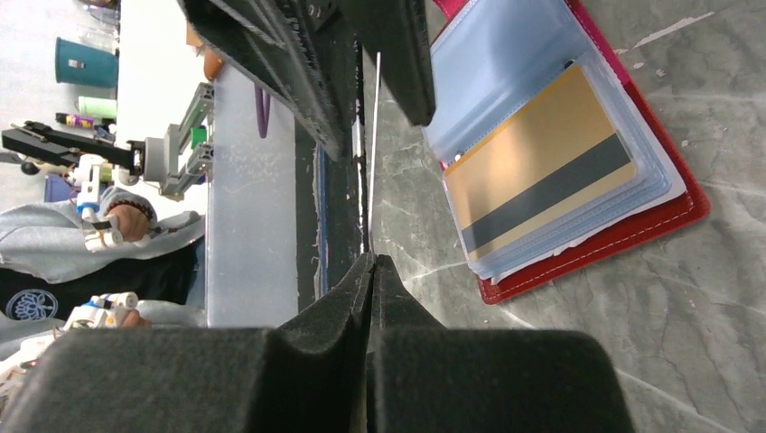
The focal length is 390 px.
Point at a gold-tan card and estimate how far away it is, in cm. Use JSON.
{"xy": [549, 161], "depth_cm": 16.5}
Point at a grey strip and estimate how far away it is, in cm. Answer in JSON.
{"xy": [604, 158], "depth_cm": 14.6}
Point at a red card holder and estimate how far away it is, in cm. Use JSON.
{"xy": [668, 216], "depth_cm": 13.6}
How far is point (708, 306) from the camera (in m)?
0.130
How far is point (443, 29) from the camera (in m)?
0.228
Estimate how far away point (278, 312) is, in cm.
43.0
